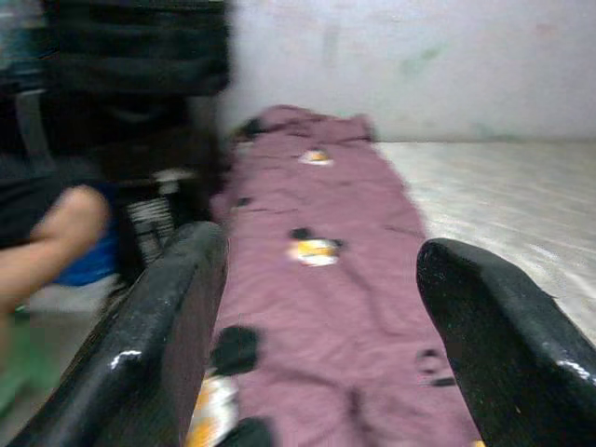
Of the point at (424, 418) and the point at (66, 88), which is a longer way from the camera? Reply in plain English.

I'd go with the point at (66, 88).

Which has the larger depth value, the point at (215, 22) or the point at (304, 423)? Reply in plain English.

The point at (215, 22) is the more distant one.

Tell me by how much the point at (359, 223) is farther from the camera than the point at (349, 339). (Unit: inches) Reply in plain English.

by 11.5 inches

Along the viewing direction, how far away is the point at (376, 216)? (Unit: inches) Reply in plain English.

Estimated at 33.4 inches.

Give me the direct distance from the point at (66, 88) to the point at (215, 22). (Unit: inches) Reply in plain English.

Best guess: 15.0 inches.

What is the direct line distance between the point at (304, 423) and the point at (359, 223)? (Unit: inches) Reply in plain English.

roughly 18.9 inches

